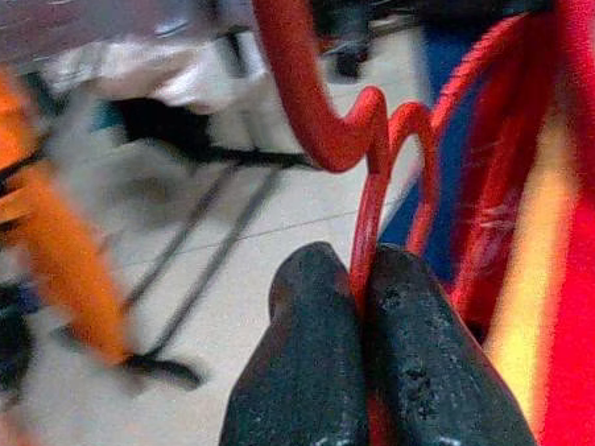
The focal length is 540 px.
**Would you say pixel 61,244 or pixel 71,4 is farther from the camera?
(A) pixel 71,4
(B) pixel 61,244**
(B) pixel 61,244

**Judging from the image, how far is pixel 71,4 from pixel 140,391?
(A) 0.93 m
(B) 1.42 m**
(A) 0.93 m

**Depth estimate for pixel 25,218, please.
(A) 0.39 m
(B) 0.85 m**
(B) 0.85 m

**I'm wondering how far pixel 25,218 is from pixel 174,367.
(A) 0.80 m
(B) 0.38 m
(C) 1.67 m**
(B) 0.38 m

**distance from camera to pixel 174,367?
(A) 1.01 m
(B) 0.59 m**
(A) 1.01 m

**How far apart, point to point, are pixel 139,403 and pixel 61,244?
(A) 0.16 m
(B) 0.70 m
(C) 0.34 m**
(C) 0.34 m

**From the camera, how far is pixel 140,391?
(A) 0.48 m
(B) 0.23 m
(C) 1.03 m**
(C) 1.03 m

